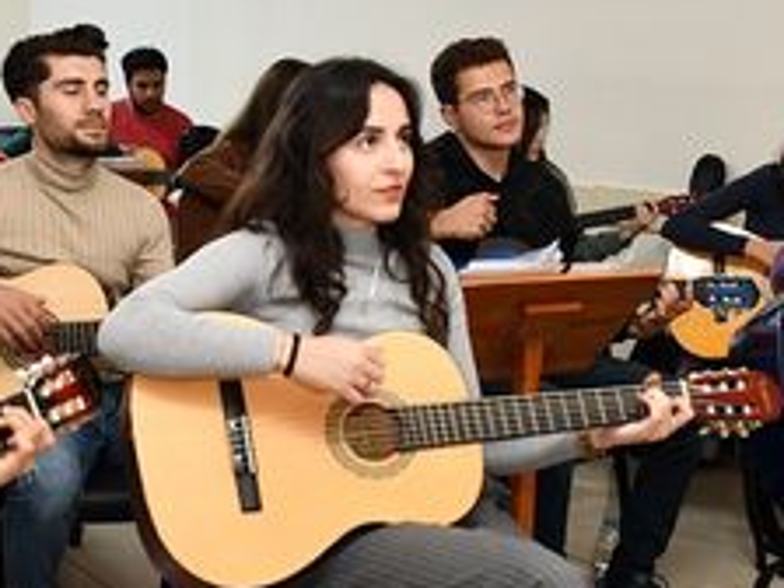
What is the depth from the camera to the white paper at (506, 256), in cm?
334.9
